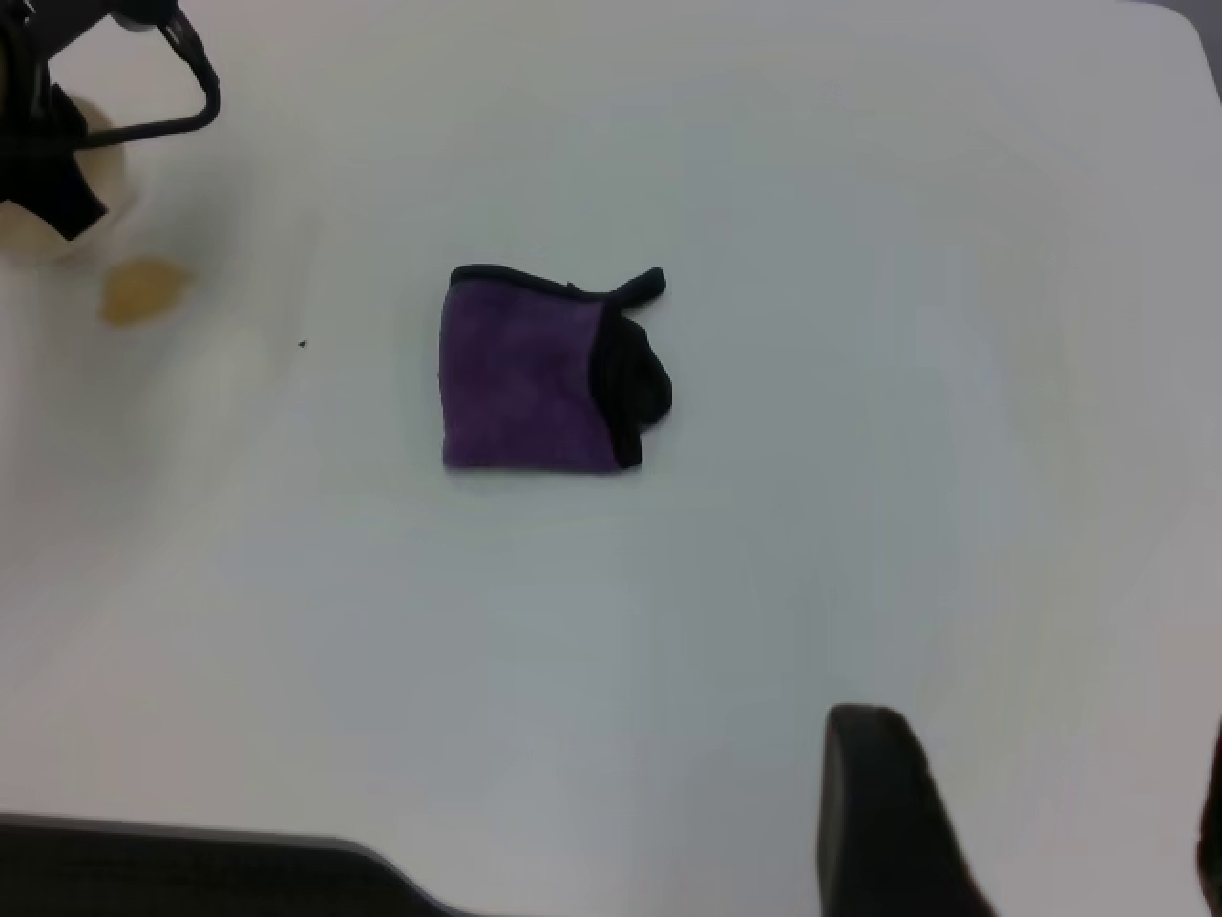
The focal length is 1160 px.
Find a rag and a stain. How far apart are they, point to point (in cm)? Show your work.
Rag: pixel (545, 371), depth ≈ 56.9 cm
Stain: pixel (146, 293), depth ≈ 60.6 cm
Gap across the image ≈ 21.2 cm
Depth gap = 60.6 - 56.9 = 3.7 cm
Distance = √(gap across the image² + depth gap²) = √(21.2² + 3.7²) = 21.5 cm
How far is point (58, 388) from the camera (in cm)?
57.2
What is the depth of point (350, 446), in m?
0.56
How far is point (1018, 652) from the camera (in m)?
0.52
